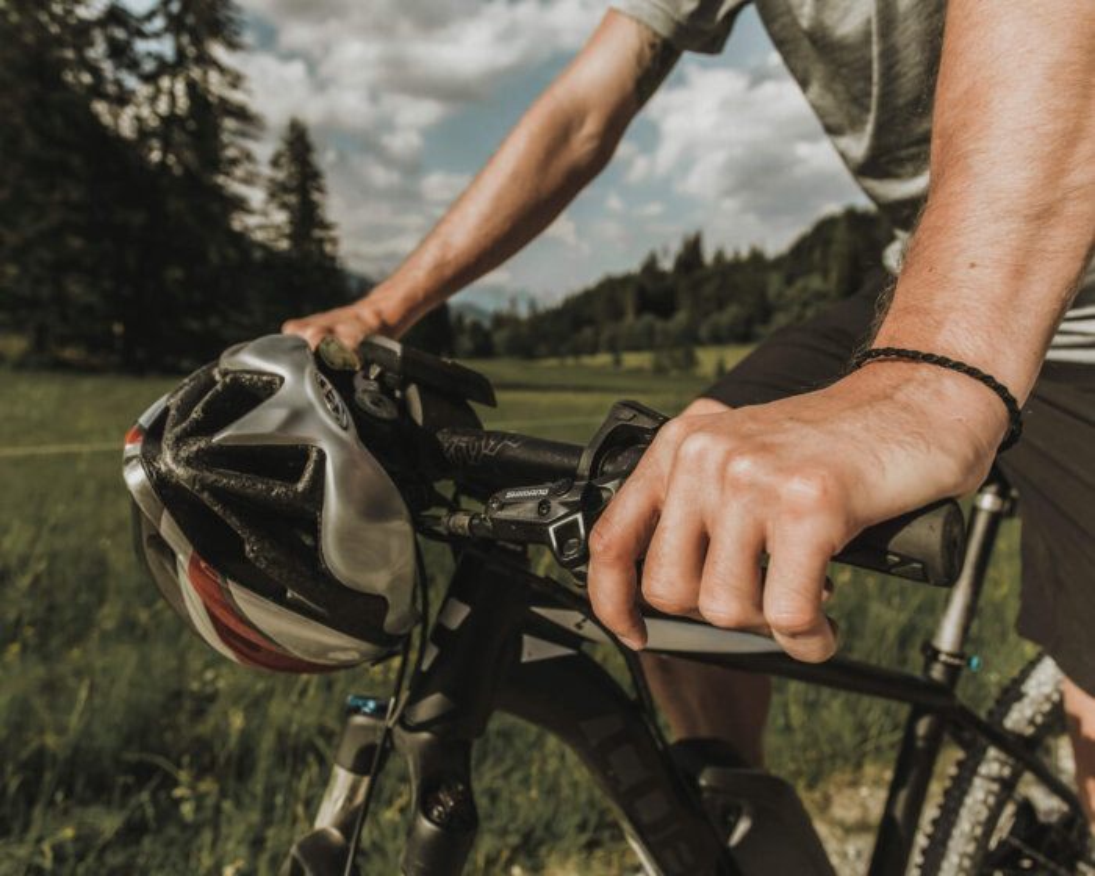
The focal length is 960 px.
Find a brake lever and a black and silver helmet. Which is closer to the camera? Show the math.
Brake lever: at (552, 516), depth: about 47.1 cm
Black and silver helmet: at (271, 513), depth: about 53.7 cm
Comparison: 47.1 < 53.7
Closer: brake lever
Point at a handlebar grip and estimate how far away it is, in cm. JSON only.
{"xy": [914, 545], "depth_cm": 40.1}
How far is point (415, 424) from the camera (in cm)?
62.5
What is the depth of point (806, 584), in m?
0.391
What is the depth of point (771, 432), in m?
0.415
